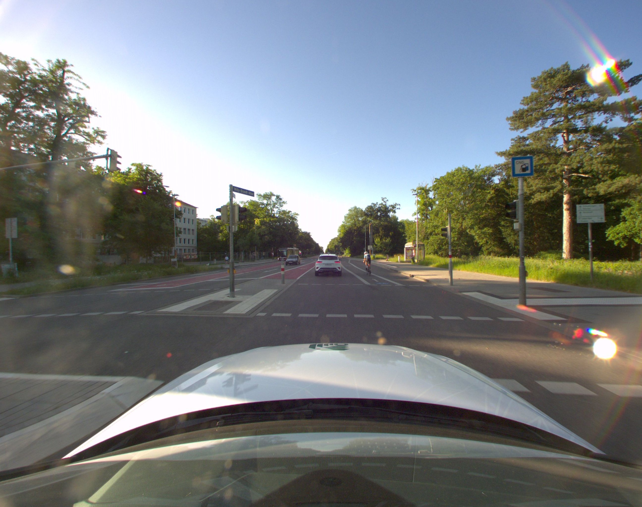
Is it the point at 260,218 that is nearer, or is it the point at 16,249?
the point at 16,249

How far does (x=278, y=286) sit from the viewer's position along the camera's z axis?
1115 cm

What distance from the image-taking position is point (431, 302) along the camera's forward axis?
295 inches

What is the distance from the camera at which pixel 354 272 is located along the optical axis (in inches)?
751

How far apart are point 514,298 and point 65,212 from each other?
29591mm

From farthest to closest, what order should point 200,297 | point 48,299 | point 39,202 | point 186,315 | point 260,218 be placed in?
1. point 260,218
2. point 39,202
3. point 48,299
4. point 200,297
5. point 186,315

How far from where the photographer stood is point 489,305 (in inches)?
280

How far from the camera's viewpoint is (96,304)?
817 centimetres

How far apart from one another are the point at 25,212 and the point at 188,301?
20262 mm

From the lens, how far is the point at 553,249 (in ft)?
121

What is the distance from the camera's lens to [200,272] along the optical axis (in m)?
24.8

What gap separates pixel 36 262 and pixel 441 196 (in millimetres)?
54740

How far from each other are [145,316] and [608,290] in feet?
48.7

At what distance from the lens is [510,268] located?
14617 millimetres

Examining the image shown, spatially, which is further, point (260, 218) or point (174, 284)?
point (260, 218)

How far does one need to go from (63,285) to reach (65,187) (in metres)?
11.3

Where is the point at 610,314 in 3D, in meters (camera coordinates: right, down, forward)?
(6.73, 1.46, 5.68)

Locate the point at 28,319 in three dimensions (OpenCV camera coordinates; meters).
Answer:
(-7.84, 1.75, 6.34)

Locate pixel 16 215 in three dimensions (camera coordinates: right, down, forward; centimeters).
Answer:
(-2418, -283, 1879)

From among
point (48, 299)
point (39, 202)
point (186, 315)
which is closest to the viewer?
point (186, 315)

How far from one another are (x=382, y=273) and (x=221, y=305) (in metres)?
13.8

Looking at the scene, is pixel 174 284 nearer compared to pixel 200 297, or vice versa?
pixel 200 297

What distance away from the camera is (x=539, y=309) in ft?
21.3
